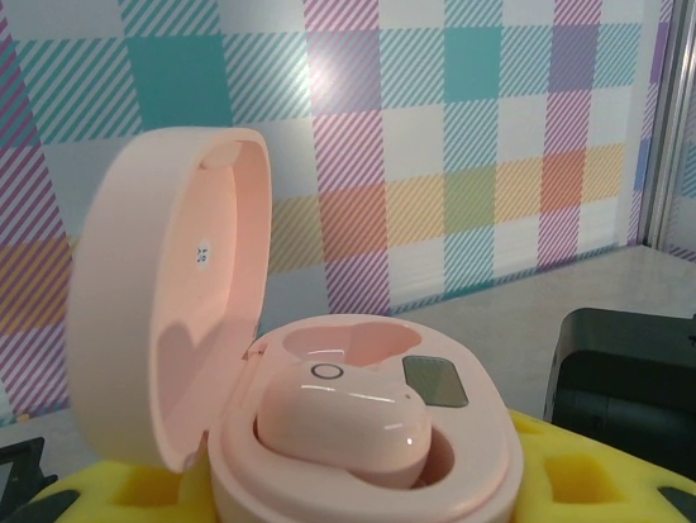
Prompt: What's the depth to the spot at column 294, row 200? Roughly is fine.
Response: 0.57 meters

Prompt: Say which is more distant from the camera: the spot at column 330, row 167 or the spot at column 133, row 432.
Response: the spot at column 330, row 167

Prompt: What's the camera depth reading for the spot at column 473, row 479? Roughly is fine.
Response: 0.05 meters

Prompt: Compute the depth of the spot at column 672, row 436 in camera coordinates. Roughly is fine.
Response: 0.17 meters

